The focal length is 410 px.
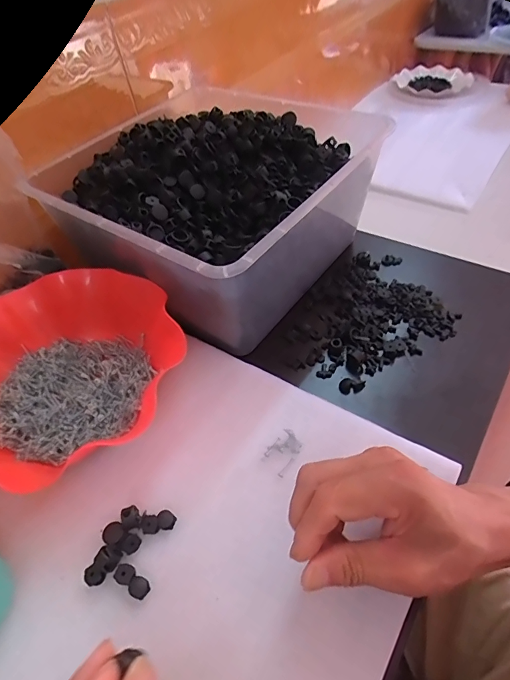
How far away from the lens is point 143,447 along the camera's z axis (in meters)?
0.349

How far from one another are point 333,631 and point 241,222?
33.0 centimetres

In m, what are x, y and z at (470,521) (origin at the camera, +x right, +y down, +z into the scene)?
(0.124, 0.105, 0.236)

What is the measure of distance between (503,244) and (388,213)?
0.703ft

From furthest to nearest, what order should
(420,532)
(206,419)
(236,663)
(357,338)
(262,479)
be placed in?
(357,338) > (206,419) > (262,479) > (236,663) > (420,532)

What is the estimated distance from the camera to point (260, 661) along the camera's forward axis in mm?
266

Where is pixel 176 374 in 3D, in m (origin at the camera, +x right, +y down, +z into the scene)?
(-0.075, 0.033, 0.392)

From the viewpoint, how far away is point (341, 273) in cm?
49.0

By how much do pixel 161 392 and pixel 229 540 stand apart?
0.138 m

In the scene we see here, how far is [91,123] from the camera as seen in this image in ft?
1.589

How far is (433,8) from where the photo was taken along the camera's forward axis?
3.250ft

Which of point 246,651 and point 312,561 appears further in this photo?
point 246,651

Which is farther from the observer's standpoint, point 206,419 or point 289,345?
point 289,345

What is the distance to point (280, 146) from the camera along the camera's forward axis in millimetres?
454

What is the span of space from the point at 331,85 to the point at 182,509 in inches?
46.16

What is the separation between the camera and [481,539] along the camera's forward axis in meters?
0.236

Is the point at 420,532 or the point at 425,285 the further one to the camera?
the point at 425,285

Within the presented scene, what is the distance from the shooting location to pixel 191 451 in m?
0.346

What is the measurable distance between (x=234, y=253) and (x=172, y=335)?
10.0cm

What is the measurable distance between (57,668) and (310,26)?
1.169m

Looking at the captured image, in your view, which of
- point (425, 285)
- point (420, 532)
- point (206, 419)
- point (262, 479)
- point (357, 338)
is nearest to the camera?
point (420, 532)

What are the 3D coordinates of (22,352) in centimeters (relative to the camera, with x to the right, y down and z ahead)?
(-23.8, 1.3, 41.9)

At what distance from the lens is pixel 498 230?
71.6cm
